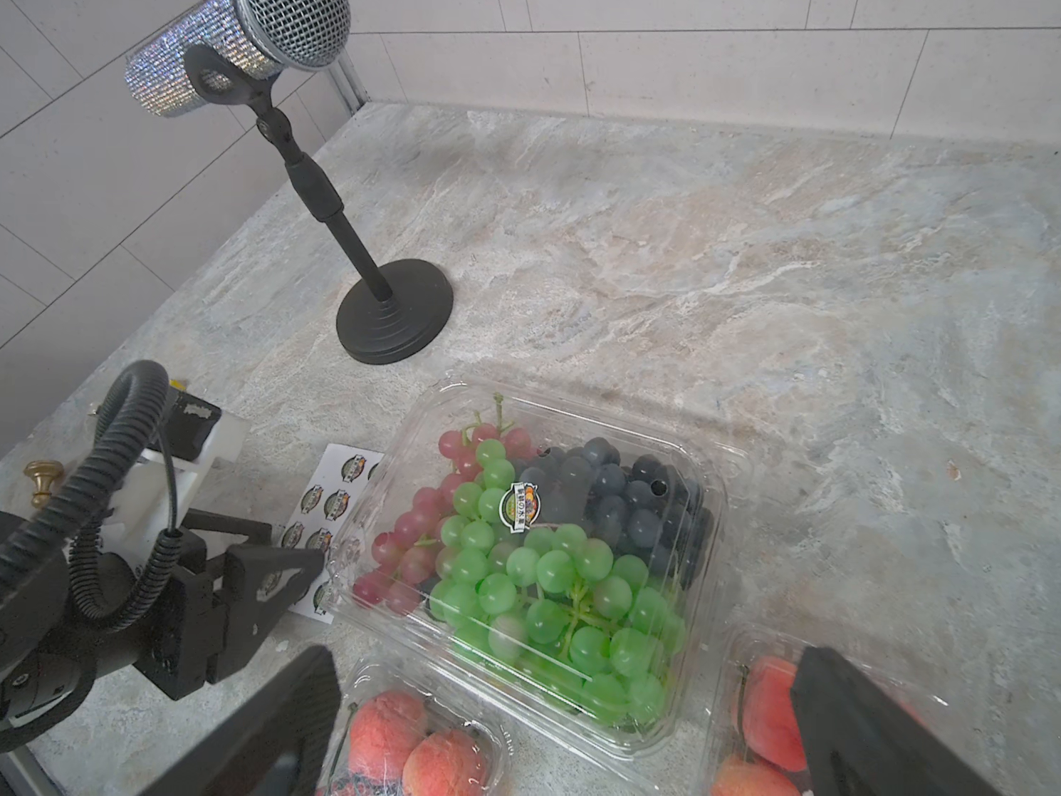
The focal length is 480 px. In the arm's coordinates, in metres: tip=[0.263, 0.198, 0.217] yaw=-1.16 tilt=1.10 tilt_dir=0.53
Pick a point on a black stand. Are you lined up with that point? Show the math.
Black stand: pixel (396, 307)
Where the gripper would land if lowered straight down: (633, 720)
Offset right in the picture ≈ -0.203 m
Offset up in the picture ≈ 0.306 m
Picture right, in the arm's axes = (cos(yaw), sin(yaw)) = (cos(-1.16), sin(-1.16)) = (0.399, -0.917)
Picture up, in the arm's axes = (-sin(yaw), cos(yaw)) = (0.917, 0.399)
Move = offset right · picture right + offset up · picture up = -0.203 · (0.399, -0.917) + 0.306 · (0.917, 0.399) = (0.200, 0.308) m
Goal = tip + move = (0.263, 0.198) + (0.200, 0.308) = (0.463, 0.506) m
Distance to move = √(0.200² + 0.308²) = 0.367 m
Lined up (within 0.02 m)? 0.367 ≥ 0.02, so no
